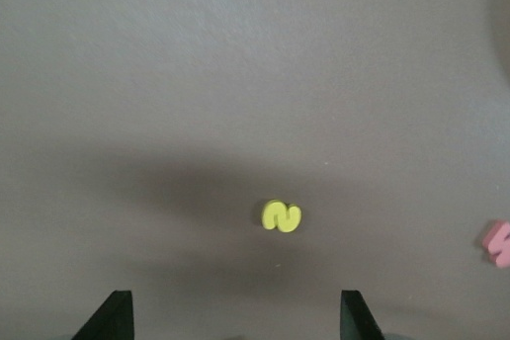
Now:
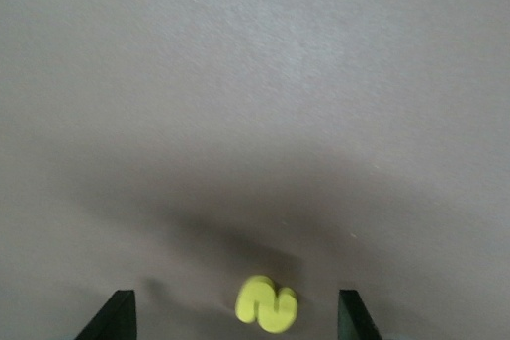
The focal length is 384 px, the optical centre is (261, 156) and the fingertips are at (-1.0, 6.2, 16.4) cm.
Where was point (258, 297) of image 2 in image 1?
[276, 211]
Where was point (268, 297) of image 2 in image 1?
[282, 210]
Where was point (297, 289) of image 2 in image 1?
[300, 204]
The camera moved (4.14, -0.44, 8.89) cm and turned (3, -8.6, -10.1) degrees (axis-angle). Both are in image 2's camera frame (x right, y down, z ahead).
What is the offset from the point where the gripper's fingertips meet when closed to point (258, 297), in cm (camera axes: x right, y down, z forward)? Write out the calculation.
Match in image 1: (276, 211)
Lens distortion: small
Without the rotation = (276, 211) rotated by (-3, 8.6, 10.1) degrees = (323, 240)
Disparity in x = 323 - 258 = 65 px
Pixels from centre = 323 - 261 = 62 px
Depth = (focal length · move right - pixels from centre · move ahead) / disparity = (384 · 4.14 - 62 · 8.89) / 65 = (1589.76 - 551.18) / 65 = 1038.58 / 65 = 16.0 cm
Right of the camera = (x - centre x) · depth / focal length = (258 - 261) · 16.0 / 384 = -0.1 cm
Down from the camera = (y - centre y) · depth / focal length = (297 - 156) · 16.0 / 384 = 5.9 cm
Offset = (right, down, depth) - fingertips = (-0.1, 5.9, 16.0) - (-1.0, 6.2, 16.4) = (0.9, -0.3, -0.4) cm
Is that point where the fingertips would close? yes
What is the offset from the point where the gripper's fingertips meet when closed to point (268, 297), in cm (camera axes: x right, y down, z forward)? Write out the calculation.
Match in image 1: (282, 210)
Lens distortion: small
Without the rotation = (282, 210) rotated by (-3, 8.6, 10.1) degrees = (329, 240)
Disparity in x = 329 - 268 = 61 px
Pixels from centre = 329 - 261 = 68 px
Depth = (focal length · move right - pixels from centre · move ahead) / disparity = (384 · 4.14 - 68 · 8.89) / 61 = (1589.76 - 604.52) / 61 = 985.24 / 61 = 16.2 cm
Right of the camera = (x - centre x) · depth / focal length = (268 - 261) · 16.2 / 384 = 0.3 cm
Down from the camera = (y - centre y) · depth / focal length = (297 - 156) · 16.2 / 384 = 5.9 cm
Offset = (right, down, depth) - fingertips = (0.3, 5.9, 16.2) - (-1.0, 6.2, 16.4) = (1.3, -0.3, -0.2) cm
Is that point where the fingertips would close? yes
